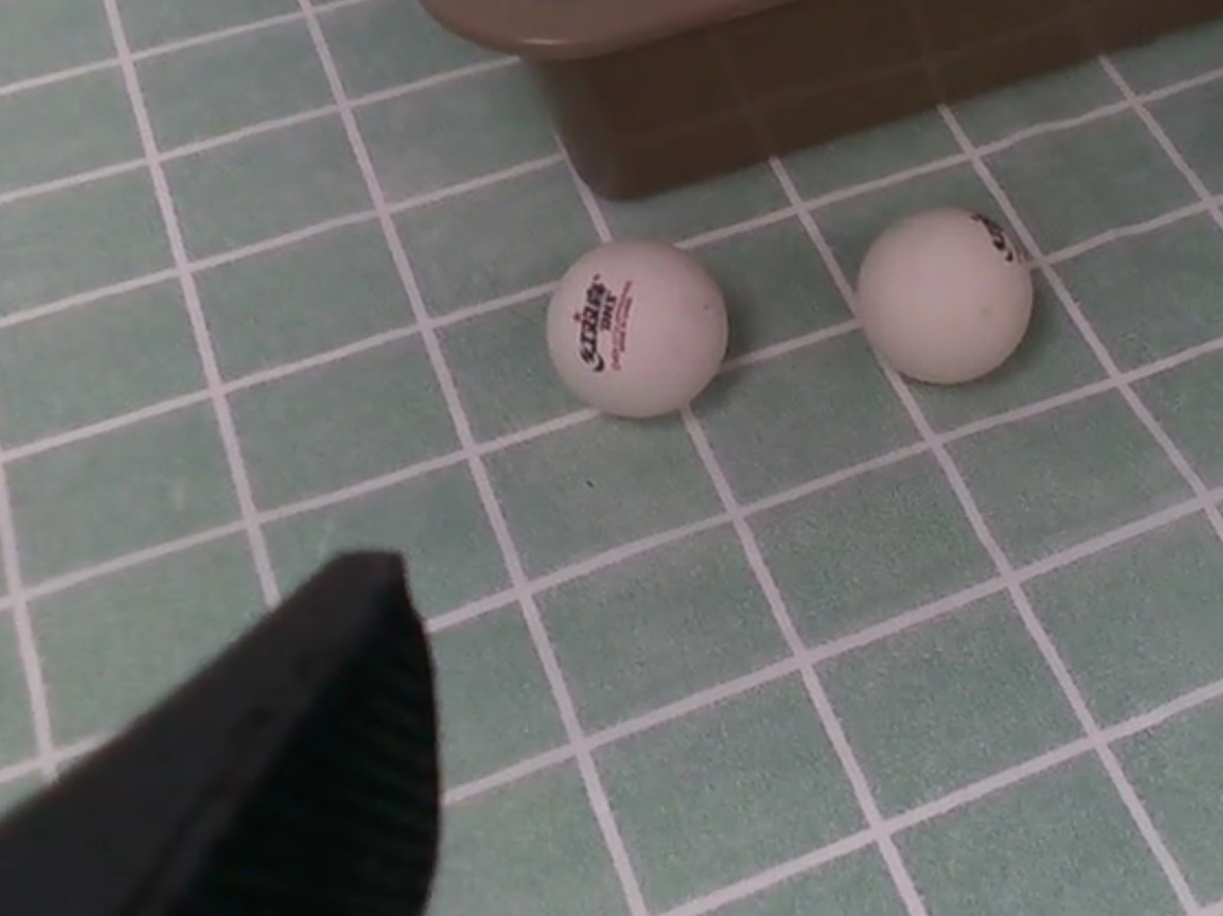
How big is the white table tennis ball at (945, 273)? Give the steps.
Physical span ≈ 3.9 cm
Endpoints: (945, 209), (945, 384)
Span in the image = 384 - 209 = 175 px
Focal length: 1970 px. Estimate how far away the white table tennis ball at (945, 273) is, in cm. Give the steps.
Depth = focal length × physical span / span in the image = 1970 × 3.9 / 175 = 43.9 cm
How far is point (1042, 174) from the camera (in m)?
0.501
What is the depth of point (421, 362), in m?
0.454
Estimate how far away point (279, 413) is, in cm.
44.3
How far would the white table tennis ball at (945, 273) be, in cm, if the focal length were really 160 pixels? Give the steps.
Depth = focal length × physical span / span in the image = 160 × 3.9 / 175 = 3.6 cm
